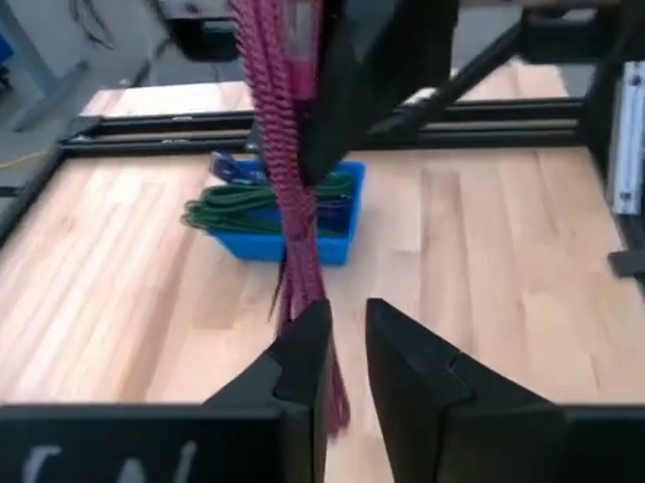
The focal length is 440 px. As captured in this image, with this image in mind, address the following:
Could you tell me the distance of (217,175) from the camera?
485 millimetres

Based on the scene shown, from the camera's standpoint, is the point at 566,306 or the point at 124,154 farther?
the point at 124,154

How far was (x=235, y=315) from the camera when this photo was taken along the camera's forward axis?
441 mm

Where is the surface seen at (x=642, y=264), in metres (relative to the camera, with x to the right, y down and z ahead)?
(0.300, 0.022, 0.411)

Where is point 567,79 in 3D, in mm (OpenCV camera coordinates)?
(343, -227, 616)

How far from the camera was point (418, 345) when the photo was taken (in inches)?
3.05

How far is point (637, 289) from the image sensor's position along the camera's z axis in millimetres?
406

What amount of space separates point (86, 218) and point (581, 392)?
58.3 centimetres

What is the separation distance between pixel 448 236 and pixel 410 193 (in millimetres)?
77

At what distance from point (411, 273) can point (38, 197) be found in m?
0.528

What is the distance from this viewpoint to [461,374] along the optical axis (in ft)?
0.218

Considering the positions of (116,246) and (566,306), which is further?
(116,246)

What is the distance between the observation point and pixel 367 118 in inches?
5.69

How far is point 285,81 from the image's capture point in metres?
0.123

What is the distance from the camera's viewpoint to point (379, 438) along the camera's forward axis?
351mm

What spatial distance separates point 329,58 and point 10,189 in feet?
8.096

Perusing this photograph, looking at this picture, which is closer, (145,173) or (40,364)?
(40,364)

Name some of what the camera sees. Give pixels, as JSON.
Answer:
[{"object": "braided strands", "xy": [294, 188]}]
